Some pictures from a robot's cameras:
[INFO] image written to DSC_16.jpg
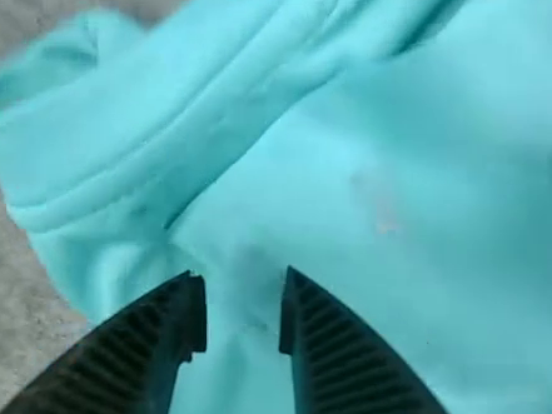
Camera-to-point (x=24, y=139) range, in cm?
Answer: 12.9 cm
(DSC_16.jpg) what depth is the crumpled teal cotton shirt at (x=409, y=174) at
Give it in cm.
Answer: 13.5 cm
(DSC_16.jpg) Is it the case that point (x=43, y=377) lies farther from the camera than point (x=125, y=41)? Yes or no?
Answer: no
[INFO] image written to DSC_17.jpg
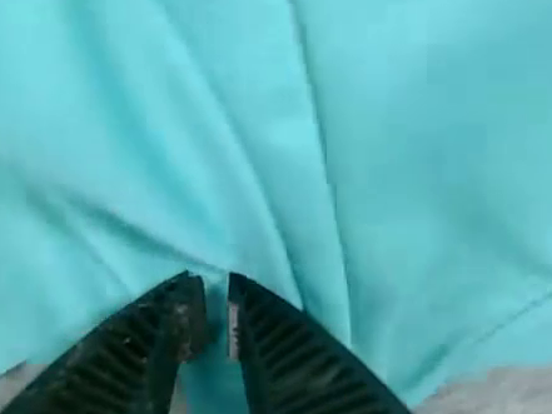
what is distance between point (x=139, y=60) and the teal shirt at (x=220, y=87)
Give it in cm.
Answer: 1.7 cm
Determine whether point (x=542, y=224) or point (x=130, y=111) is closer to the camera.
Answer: point (x=130, y=111)
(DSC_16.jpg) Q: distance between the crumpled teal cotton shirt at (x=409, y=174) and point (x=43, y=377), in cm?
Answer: 9.0 cm
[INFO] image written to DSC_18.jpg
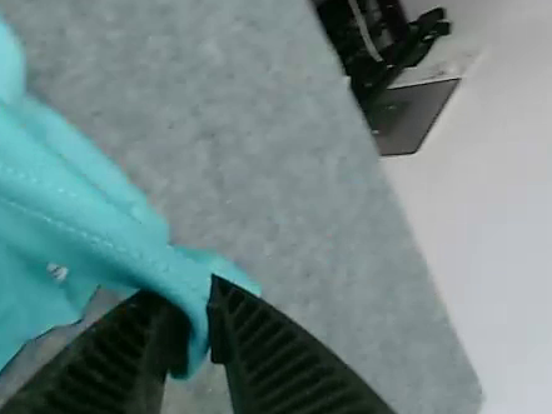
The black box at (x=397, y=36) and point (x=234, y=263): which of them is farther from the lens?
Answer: the black box at (x=397, y=36)
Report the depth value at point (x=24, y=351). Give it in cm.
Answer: 26.8 cm
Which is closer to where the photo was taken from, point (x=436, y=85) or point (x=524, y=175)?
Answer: point (x=524, y=175)
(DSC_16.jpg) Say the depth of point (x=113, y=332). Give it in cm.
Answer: 10.6 cm
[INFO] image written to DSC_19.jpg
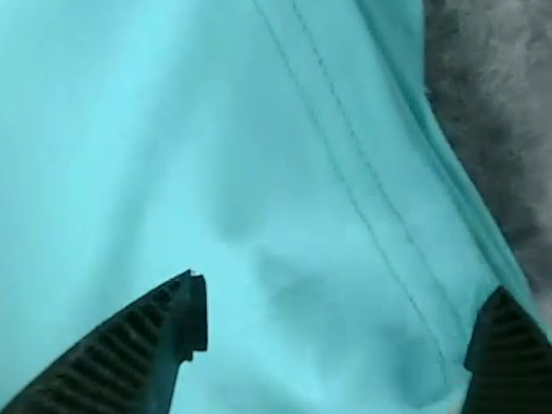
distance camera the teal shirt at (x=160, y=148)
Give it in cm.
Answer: 14.9 cm
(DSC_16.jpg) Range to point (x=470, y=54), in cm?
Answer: 12.4 cm
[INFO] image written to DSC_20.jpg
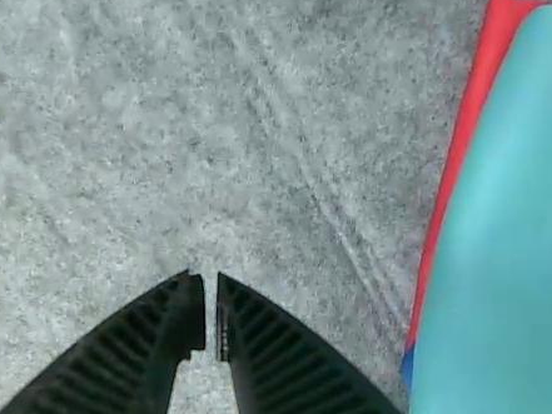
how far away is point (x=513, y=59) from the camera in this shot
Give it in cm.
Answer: 15.8 cm
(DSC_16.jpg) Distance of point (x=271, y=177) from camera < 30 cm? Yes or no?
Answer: yes
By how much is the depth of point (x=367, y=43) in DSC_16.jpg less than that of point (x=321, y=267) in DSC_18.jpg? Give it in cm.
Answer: 32.4 cm
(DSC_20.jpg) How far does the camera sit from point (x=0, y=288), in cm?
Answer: 22.3 cm
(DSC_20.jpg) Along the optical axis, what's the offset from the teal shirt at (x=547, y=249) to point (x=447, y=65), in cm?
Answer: 3.2 cm
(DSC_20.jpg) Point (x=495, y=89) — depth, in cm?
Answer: 16.0 cm
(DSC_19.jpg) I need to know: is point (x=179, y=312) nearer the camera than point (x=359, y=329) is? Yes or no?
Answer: yes
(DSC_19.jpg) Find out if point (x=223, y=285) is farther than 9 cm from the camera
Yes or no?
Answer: yes
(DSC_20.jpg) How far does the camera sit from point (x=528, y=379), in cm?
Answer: 16.1 cm
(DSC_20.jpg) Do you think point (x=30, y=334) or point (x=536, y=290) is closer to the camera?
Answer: point (x=536, y=290)
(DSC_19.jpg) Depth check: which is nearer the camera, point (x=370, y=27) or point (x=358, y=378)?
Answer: point (x=370, y=27)
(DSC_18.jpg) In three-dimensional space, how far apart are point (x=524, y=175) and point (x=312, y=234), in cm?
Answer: 63.1 cm
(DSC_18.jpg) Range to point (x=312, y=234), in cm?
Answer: 44.1 cm
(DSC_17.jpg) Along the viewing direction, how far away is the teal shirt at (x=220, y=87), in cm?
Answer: 11.4 cm
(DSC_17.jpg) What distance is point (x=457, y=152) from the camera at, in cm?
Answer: 12.9 cm
